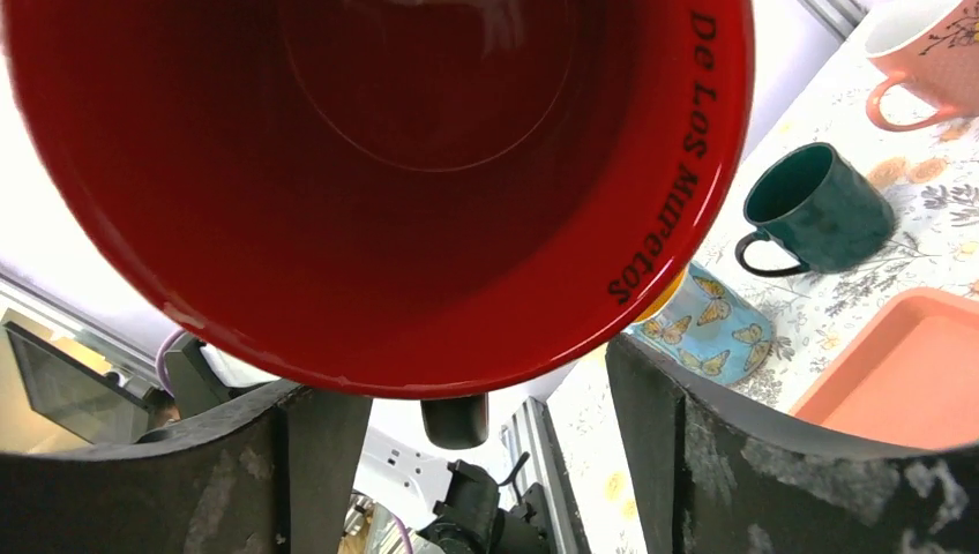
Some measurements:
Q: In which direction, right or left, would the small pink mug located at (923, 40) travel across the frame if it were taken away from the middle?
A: right
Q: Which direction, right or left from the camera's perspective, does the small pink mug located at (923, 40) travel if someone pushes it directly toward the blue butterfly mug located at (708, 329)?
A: left
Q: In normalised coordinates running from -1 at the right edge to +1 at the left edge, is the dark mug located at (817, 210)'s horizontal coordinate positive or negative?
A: negative
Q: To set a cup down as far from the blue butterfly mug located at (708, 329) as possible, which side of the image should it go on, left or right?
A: left
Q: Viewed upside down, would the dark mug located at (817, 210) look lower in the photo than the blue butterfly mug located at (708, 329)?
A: yes
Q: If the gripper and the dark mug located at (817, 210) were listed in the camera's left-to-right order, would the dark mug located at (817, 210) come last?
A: yes
